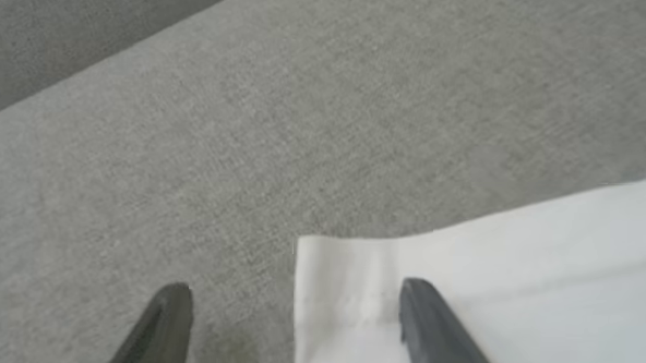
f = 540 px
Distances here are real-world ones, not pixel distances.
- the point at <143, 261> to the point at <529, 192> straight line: 0.09 m
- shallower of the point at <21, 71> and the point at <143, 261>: the point at <143, 261>
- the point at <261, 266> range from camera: 0.11 m
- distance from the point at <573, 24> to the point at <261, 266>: 0.10 m
